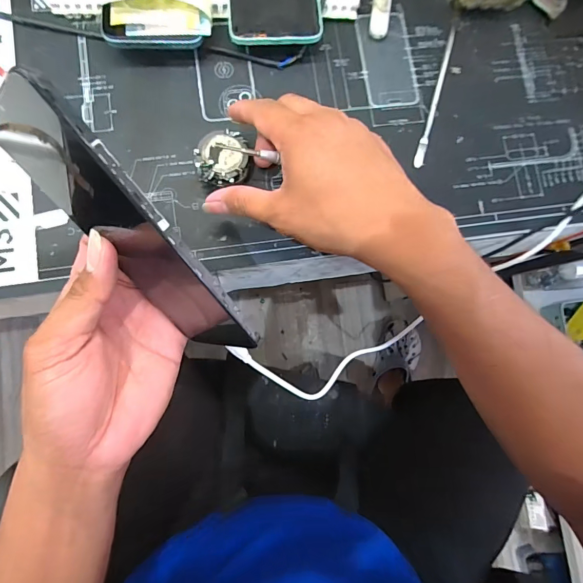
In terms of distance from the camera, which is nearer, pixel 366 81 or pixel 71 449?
pixel 71 449

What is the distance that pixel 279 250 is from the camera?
31.5 centimetres

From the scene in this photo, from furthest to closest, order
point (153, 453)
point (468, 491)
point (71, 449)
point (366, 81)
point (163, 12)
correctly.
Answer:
1. point (468, 491)
2. point (153, 453)
3. point (366, 81)
4. point (163, 12)
5. point (71, 449)

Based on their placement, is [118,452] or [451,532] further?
[451,532]

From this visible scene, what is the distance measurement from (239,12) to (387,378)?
909 mm

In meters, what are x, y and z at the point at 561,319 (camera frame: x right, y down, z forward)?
(0.538, 0.057, 0.769)

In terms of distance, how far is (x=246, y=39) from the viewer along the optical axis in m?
0.313

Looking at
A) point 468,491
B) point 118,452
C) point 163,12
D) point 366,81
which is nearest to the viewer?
point 118,452

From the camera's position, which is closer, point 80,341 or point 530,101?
point 80,341

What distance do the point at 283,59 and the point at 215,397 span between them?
1.337 ft

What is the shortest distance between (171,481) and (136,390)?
26.4 cm

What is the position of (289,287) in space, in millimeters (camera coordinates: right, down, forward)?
(-5, -13, 1123)

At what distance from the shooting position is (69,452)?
205 millimetres

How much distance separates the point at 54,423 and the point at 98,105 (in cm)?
25.3

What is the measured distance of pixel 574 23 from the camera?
1.186ft

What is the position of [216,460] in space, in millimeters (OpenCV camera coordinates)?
(-90, 203, 463)

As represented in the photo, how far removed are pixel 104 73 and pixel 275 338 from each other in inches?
32.90

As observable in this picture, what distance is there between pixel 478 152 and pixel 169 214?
27.4cm

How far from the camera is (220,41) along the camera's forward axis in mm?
329

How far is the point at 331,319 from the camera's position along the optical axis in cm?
110.7

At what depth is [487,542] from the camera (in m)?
0.478

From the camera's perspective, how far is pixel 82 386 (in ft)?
0.657

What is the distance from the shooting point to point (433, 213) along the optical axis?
0.779ft
